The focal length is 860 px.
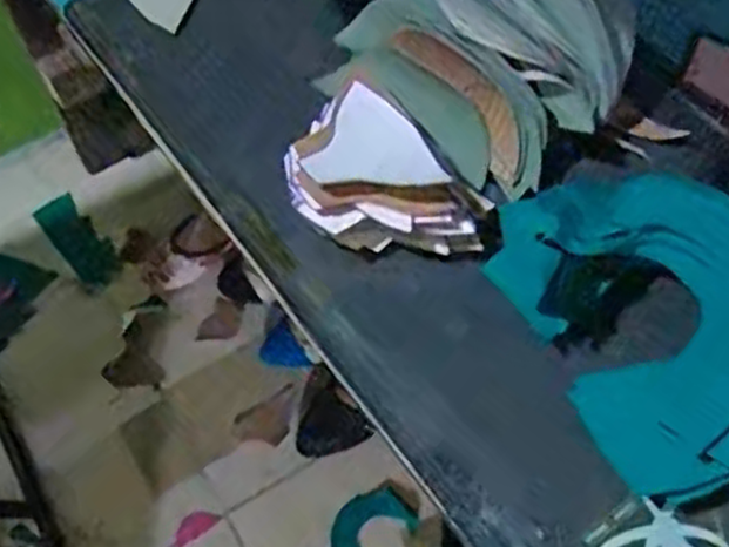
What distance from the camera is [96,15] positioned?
0.524m

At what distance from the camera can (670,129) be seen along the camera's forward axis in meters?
0.442

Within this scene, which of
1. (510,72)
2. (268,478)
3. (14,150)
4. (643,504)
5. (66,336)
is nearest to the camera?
(643,504)

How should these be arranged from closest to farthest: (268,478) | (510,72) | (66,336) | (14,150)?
1. (510,72)
2. (268,478)
3. (66,336)
4. (14,150)

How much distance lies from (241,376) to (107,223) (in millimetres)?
383

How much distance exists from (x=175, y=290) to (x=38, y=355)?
7.48 inches

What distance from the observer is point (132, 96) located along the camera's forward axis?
1.641 ft

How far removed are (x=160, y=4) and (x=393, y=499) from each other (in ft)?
2.093

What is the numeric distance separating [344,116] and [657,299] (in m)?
0.172

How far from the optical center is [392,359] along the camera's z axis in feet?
1.281

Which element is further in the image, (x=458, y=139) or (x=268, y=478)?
(x=268, y=478)

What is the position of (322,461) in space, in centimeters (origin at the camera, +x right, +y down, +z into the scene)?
(-5.0, 22.2, 101.4)

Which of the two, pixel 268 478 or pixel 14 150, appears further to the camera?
pixel 14 150

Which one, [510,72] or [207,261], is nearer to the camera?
[510,72]

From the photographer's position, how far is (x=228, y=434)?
1.047 meters

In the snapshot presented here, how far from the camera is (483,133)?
16.95 inches

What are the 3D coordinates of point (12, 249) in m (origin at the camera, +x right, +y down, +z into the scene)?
(-0.530, -0.036, 1.313)

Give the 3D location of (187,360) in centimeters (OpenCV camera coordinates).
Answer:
(-22.7, 11.2, 110.7)

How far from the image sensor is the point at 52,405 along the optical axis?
1.084m

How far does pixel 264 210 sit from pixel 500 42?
14.6 cm

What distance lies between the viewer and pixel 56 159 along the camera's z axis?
128.1 centimetres

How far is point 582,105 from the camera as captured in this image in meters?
0.423

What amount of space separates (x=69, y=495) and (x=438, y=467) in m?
0.774
